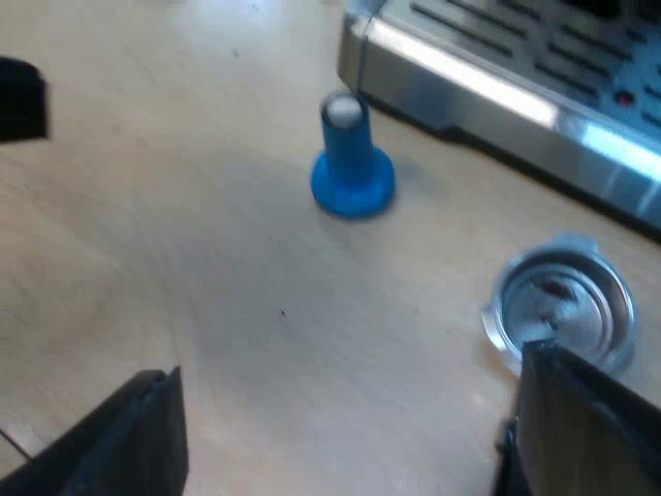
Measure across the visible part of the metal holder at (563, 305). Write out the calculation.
Physical size ≈ 6.2 cm
Edge pixels: (486, 305), (634, 307)
Size in pixels = sqrt((634 - 486)^2 + (307 - 305)^2) = 148 px
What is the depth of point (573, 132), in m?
0.328
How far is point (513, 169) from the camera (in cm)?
38.4
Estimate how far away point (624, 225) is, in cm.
36.3
